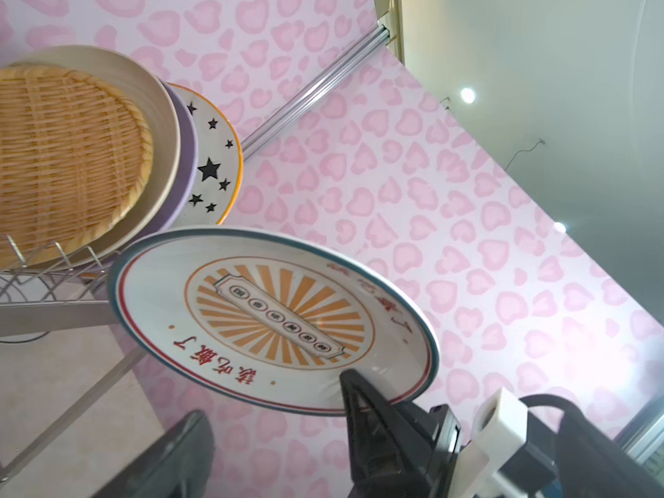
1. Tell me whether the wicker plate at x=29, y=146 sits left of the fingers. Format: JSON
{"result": true}
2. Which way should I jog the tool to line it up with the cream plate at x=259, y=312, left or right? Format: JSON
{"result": "left"}
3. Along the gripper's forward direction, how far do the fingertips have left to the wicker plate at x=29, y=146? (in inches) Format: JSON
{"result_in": 9.5}
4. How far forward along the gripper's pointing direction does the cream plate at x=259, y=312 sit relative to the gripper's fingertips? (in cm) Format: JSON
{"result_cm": 11.5}
